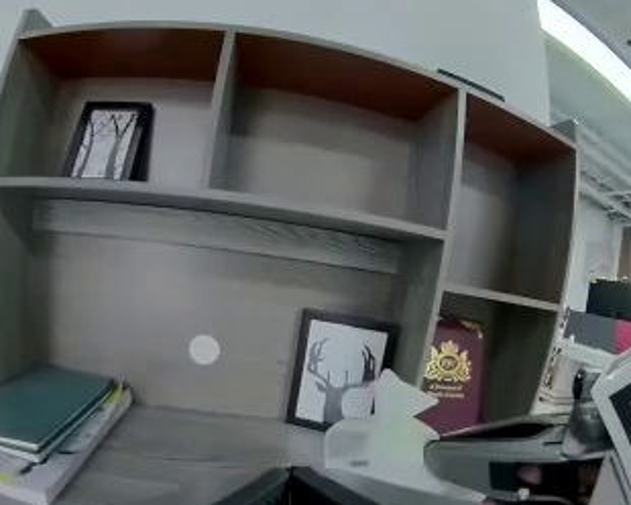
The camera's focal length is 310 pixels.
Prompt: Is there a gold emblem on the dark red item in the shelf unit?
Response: Yes, there is.

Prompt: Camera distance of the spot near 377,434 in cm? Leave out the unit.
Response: 20.8

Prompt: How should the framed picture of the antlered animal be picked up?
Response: Grip it by the edges of its black frame and keep off the picture's front.

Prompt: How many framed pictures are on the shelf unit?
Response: Two framed pictures

